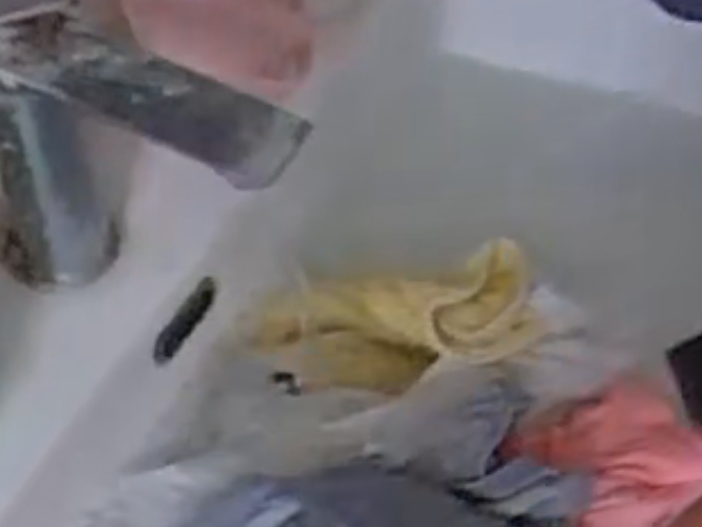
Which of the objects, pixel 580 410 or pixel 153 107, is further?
pixel 580 410

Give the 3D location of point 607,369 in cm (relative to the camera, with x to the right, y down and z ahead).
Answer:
(13.4, 5.5, 71.1)

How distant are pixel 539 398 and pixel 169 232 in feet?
0.683

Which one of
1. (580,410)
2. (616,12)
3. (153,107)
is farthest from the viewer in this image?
(616,12)

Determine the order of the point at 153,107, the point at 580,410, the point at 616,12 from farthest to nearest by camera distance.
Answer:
the point at 616,12, the point at 580,410, the point at 153,107

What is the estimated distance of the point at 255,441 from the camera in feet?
2.316

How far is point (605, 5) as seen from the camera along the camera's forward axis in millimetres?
824

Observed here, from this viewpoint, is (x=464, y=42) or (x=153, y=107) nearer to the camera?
(x=153, y=107)

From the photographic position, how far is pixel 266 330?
29.29 inches

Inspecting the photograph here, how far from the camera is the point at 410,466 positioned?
0.655m

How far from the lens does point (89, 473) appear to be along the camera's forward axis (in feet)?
2.280

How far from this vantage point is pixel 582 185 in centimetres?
78.5

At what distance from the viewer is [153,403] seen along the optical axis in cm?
72.2

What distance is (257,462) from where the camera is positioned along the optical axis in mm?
694

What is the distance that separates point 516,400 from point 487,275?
0.277ft

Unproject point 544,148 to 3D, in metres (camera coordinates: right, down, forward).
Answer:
(0.112, -0.066, 0.802)

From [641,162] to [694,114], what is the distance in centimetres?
4.9

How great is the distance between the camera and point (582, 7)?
0.828 m

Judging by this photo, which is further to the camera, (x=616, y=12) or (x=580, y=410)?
(x=616, y=12)

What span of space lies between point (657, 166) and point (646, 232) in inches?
1.83

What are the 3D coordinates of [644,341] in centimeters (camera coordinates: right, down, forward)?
(15.6, 4.1, 72.2)

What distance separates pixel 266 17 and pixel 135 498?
0.807 feet

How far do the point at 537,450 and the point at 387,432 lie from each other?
0.243 ft
